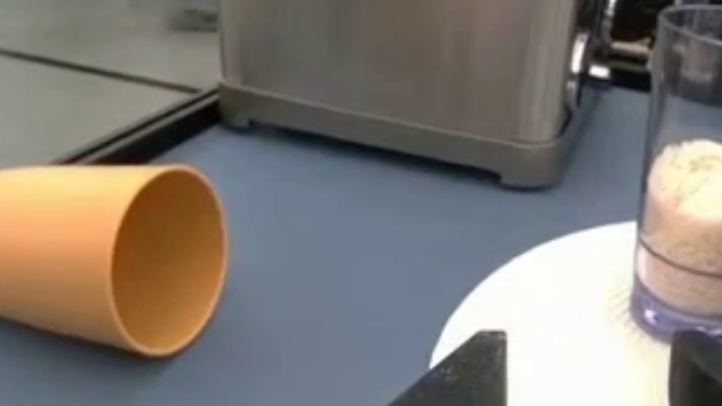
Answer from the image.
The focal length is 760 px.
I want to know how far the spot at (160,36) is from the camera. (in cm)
386.3 centimetres
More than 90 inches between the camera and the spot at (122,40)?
yes
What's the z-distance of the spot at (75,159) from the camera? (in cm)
49.5 centimetres
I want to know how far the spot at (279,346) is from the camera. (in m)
0.357 metres
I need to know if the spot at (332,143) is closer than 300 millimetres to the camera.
no
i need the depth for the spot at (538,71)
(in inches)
18.5 inches
